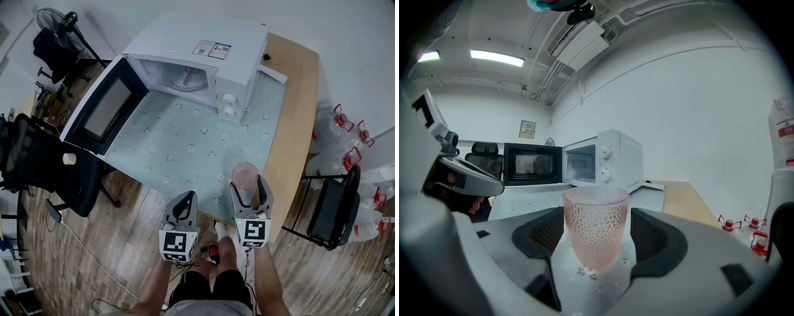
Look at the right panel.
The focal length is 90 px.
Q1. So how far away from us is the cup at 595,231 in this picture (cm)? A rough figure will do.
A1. 7 cm.

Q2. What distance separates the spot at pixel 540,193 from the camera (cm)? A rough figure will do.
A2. 37 cm.

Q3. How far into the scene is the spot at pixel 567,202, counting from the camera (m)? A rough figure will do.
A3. 0.08 m.

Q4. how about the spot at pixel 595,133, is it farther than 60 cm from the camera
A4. Yes.

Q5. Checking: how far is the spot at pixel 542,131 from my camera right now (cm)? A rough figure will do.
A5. 253 cm.

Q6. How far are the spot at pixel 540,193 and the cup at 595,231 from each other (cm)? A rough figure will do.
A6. 40 cm.

